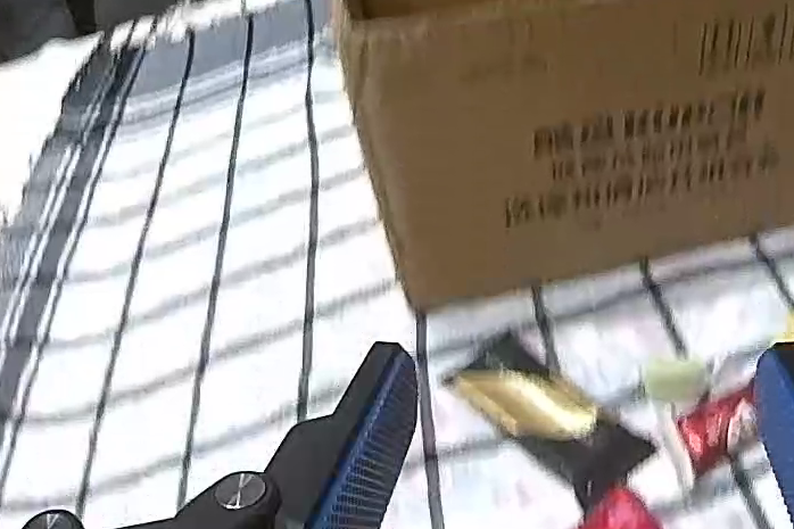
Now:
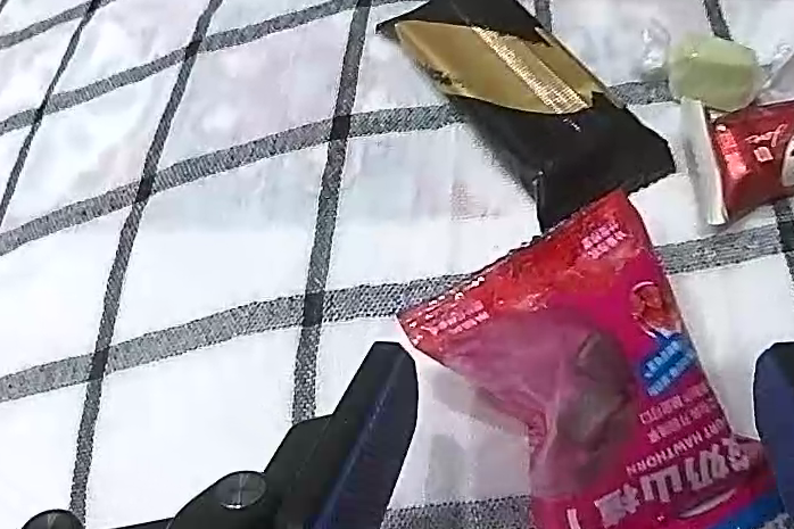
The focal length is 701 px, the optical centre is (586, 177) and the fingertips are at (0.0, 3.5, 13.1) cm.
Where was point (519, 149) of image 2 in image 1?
[556, 461]
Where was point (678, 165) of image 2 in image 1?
[659, 449]
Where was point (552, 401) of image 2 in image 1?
out of view
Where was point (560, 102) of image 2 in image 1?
[576, 428]
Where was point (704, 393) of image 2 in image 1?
out of view
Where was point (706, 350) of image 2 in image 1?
out of view
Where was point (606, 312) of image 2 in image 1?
out of view
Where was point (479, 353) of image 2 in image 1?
out of view
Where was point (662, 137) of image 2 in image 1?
[645, 434]
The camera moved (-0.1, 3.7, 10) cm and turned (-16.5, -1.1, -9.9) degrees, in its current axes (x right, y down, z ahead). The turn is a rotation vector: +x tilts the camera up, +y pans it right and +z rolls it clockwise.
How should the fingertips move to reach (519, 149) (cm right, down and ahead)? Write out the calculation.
In image 1: (556, 461)
Lens distortion: too large to triangulate
Depth ≈ 17.7 cm
Right of the camera = (x - centre x) × depth / focal length = (519 - 586) × 17.7 / 701 = -1.7 cm
Down from the camera = (y - centre y) × depth / focal length = (149 - 177) × 17.7 / 701 = -0.7 cm
Offset = (right, down, depth) - fingertips = (-1.7, -0.7, 17.7) - (0.0, 3.5, 13.1) = (-1.7, -4.2, 4.6) cm
If I closed now, would that point be between the fingertips? no
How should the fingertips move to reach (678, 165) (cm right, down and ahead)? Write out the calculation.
In image 1: (659, 449)
Lens distortion: too large to triangulate
Depth ≈ 19.0 cm
Right of the camera = (x - centre x) × depth / focal length = (678 - 586) × 19.0 / 701 = 2.5 cm
Down from the camera = (y - centre y) × depth / focal length = (165 - 177) × 19.0 / 701 = -0.3 cm
Offset = (right, down, depth) - fingertips = (2.5, -0.3, 19.0) - (0.0, 3.5, 13.1) = (2.5, -3.8, 5.9) cm
If I closed now, would that point be between the fingertips? no
